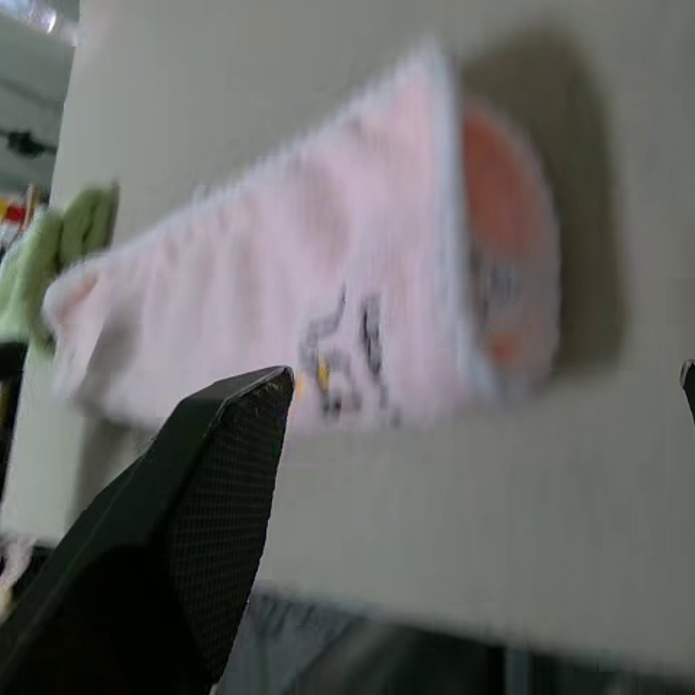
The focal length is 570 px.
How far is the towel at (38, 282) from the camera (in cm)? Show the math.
True span ≈ 15.2 cm
Endpoints: (8, 341), (87, 190)
Span in pixels = √((87 - 8)² + (341 - 190)²) = 170 px
Depth = focal length · true span / span in pixels = 570 · 15.2 / 170 = 51.0 cm
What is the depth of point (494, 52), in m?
0.19
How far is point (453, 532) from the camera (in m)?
0.17
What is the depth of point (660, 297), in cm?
13.4
